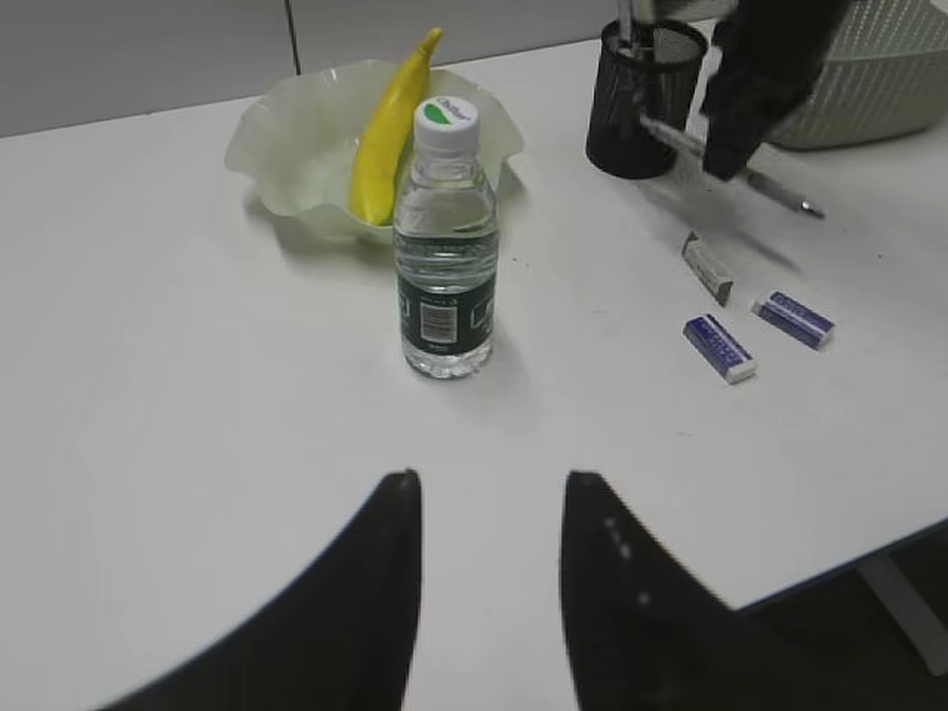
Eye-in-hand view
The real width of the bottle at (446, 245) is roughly 56 mm.
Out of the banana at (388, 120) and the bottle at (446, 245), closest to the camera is the bottle.
